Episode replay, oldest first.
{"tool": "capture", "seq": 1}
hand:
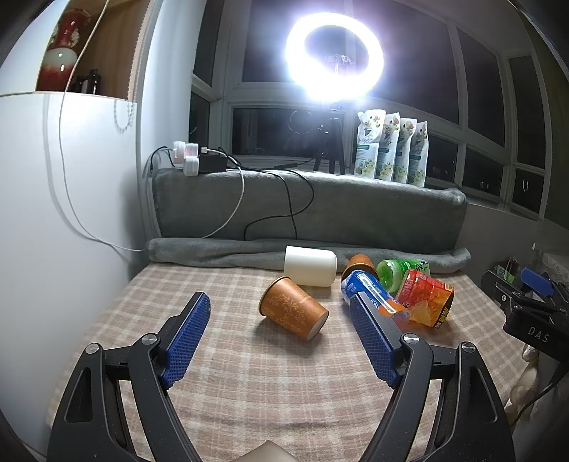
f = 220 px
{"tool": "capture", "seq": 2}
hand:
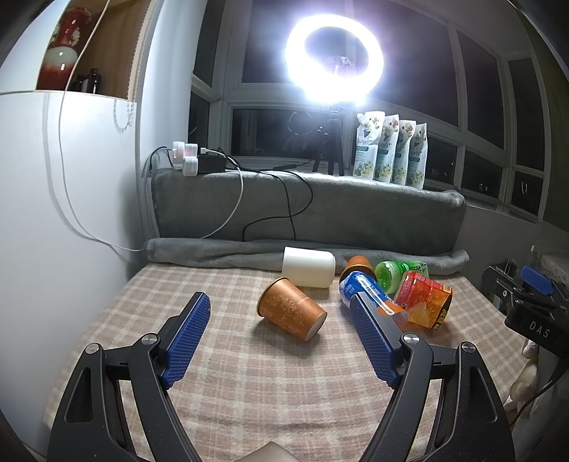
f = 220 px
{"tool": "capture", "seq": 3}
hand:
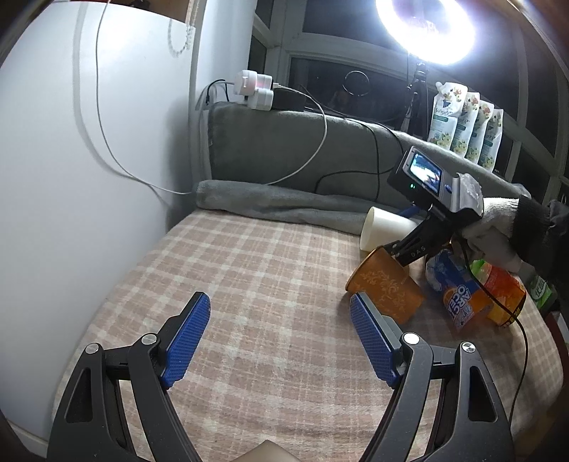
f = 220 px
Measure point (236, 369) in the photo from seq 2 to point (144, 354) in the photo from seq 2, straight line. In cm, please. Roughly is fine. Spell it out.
Twenty-one centimetres.
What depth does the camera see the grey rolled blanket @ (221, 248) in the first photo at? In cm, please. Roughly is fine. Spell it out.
Forty-six centimetres.
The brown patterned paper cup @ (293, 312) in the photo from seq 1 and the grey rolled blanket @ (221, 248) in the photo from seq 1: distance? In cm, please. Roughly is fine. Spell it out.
Twenty-four centimetres.
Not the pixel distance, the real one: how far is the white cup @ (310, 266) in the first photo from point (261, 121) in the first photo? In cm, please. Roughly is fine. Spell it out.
One hundred three centimetres.
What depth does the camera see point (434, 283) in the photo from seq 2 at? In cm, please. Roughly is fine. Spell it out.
Twenty-nine centimetres.
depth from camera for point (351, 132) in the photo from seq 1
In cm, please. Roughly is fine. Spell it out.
One hundred nine centimetres.
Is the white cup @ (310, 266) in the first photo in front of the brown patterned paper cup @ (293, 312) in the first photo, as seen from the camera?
Nope.
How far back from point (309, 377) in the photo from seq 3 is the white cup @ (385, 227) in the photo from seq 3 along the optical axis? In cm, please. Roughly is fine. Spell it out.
Fourteen centimetres.
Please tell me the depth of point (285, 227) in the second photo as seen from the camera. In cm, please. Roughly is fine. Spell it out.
Forty-nine centimetres.
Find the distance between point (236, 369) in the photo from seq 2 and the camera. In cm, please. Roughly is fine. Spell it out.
Twenty-four centimetres.
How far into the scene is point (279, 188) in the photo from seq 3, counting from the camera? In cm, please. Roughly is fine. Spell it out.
Forty centimetres.
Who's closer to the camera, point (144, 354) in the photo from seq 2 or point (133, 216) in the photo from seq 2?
Point (144, 354) in the photo from seq 2.
